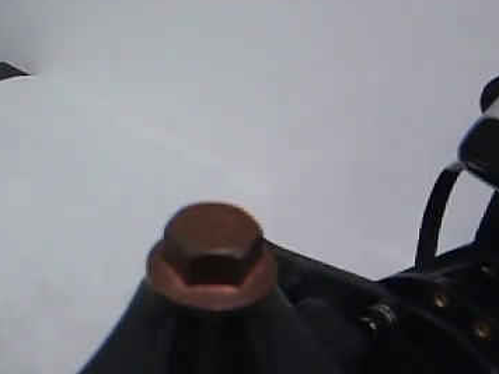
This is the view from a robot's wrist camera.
how wide the rusty-brown hex-head metal bolt at <213, 264> is? A rough figure will do.
=> 19 mm
From the camera, how far is the rusty-brown hex-head metal bolt at <213, 264>? A rough figure will do.
=> 98 mm
